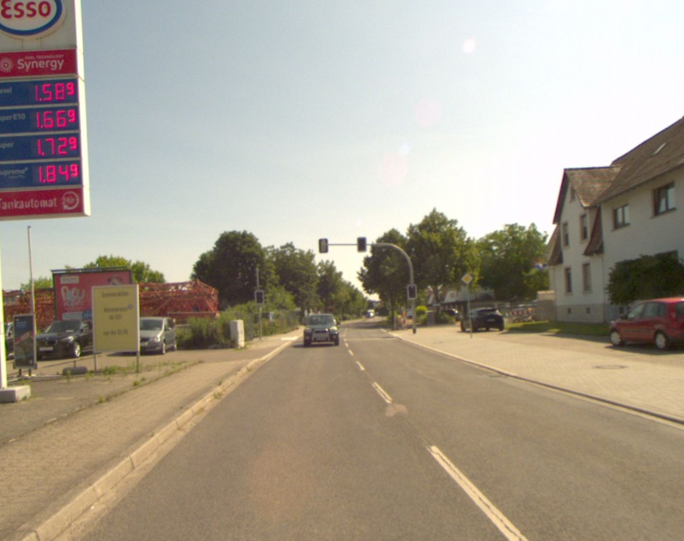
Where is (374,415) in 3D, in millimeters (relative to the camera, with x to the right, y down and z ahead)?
(493, 2399, 8891)

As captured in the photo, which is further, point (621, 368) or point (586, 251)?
point (586, 251)

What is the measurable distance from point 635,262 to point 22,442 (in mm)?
23712

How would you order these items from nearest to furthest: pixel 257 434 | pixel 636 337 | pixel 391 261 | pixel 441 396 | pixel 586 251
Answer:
pixel 257 434, pixel 441 396, pixel 636 337, pixel 586 251, pixel 391 261

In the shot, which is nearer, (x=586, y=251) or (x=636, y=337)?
(x=636, y=337)

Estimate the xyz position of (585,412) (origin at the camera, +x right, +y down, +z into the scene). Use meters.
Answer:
(3.83, 2.32, 8.99)

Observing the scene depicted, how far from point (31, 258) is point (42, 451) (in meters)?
22.5

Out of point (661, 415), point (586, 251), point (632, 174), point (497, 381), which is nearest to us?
point (661, 415)

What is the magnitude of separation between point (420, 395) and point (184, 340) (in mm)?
18582

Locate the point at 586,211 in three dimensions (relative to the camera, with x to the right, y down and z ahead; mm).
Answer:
(14494, -3330, 34932)

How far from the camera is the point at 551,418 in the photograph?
8537 mm

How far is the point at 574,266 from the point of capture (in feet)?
122

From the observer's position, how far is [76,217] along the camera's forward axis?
9118mm

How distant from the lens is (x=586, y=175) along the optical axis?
36.4 meters

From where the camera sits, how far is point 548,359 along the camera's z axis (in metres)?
16.9

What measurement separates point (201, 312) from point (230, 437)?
26.0 m

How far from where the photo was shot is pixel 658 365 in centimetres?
1410

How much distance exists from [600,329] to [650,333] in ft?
37.5

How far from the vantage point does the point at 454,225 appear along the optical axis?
62.5 meters

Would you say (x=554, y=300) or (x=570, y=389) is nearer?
(x=570, y=389)

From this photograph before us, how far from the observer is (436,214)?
63189mm

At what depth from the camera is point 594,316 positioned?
112 feet

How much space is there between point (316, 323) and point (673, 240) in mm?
17058
